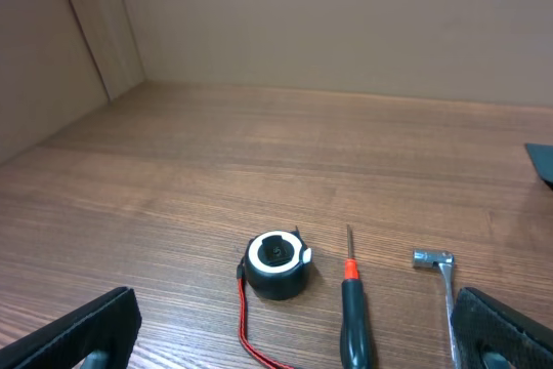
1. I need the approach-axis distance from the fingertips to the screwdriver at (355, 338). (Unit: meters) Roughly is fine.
0.09 m.
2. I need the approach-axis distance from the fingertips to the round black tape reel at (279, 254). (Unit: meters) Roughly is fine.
0.15 m.
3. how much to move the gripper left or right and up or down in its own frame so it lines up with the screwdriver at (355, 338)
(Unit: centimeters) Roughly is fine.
The in-plane displacement from the gripper axis to the screwdriver at (355, 338) amounts to 4 cm right and 12 cm down.
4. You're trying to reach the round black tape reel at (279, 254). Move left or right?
Confirmed: left.
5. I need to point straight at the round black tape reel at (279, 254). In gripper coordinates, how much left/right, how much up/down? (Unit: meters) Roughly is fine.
The gripper should go 0.02 m left and 0.10 m down.
